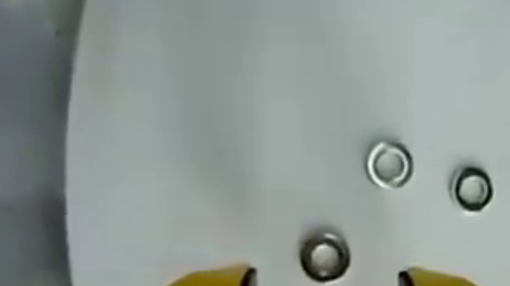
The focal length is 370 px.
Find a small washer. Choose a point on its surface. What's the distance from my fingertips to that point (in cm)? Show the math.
Where the fingertips would meet: at (322, 279), depth ≈ 12.5 cm
Small washer: at (387, 160), depth ≈ 14.8 cm
Ahead = object depth − fingertip depth = 14.8 − 12.5 = 2.3 cm
Right of the fingertips ≈ 2.7 cm
Down from the fingertips ≈ -4.2 cm
Distance = √(ahead² + right² + down²) = √(2.3² + 2.7² + (-4.2)²) = 5.5 cm
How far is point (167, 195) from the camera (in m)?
0.148
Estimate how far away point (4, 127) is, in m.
0.153
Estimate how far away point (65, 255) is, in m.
0.146
